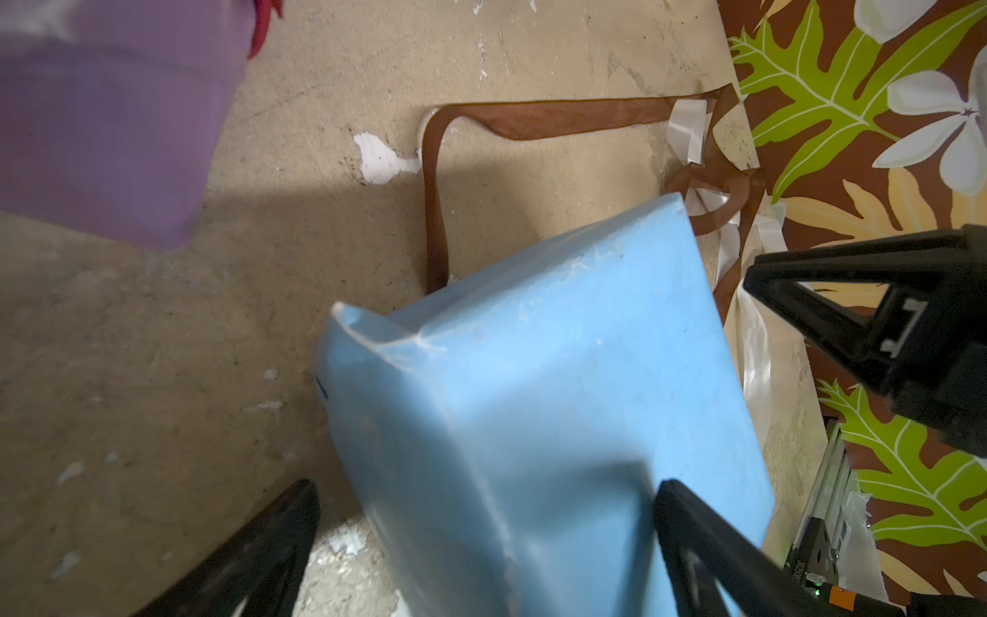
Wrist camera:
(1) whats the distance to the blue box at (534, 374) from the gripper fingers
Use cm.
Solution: 4.1 centimetres
